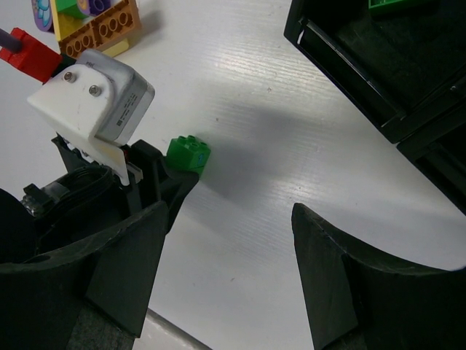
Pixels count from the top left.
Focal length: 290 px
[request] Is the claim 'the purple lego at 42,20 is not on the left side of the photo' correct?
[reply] No
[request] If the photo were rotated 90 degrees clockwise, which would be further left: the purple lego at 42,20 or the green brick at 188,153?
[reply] The green brick
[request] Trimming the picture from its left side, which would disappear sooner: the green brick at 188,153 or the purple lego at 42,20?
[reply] The purple lego
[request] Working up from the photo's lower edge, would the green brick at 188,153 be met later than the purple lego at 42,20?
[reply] No
